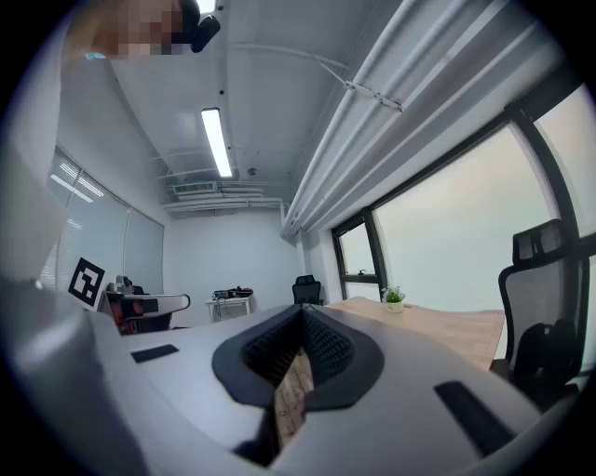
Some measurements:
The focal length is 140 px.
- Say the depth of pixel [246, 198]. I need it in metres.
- approx. 2.89 metres
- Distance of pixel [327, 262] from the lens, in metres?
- approx. 2.39 metres
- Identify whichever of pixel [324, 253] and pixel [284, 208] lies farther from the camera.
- pixel [284, 208]
